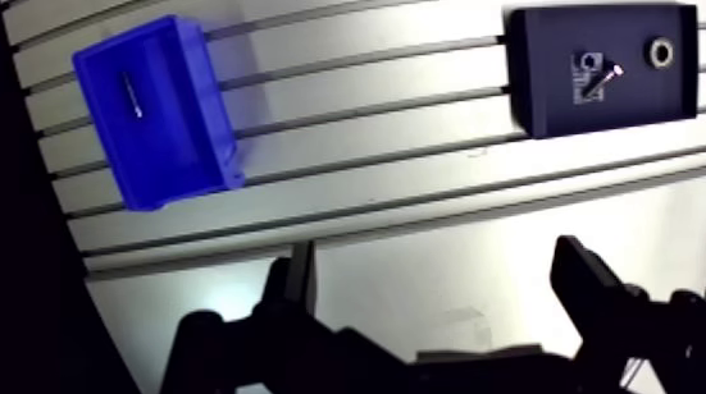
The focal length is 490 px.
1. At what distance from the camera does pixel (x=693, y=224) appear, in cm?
Maybe 51.4 centimeters.
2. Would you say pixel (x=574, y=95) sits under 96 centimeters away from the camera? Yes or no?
Yes
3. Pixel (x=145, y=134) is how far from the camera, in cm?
Roughly 45.5 centimeters from the viewpoint.
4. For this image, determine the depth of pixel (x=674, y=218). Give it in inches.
Looks like 20.1 inches.
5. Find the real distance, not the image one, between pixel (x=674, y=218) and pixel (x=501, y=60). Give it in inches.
Straight line: 12.0 inches.
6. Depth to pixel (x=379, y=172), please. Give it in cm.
Roughly 48.6 centimeters.
